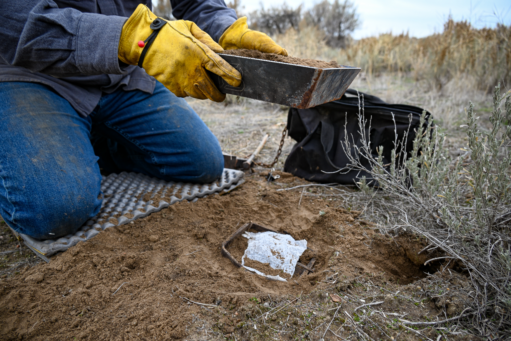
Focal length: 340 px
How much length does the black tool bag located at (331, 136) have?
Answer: 39.1 cm
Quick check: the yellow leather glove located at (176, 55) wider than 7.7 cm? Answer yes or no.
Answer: yes
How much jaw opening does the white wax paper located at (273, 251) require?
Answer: 10.3 cm
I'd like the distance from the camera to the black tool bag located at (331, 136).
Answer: 89.2 cm
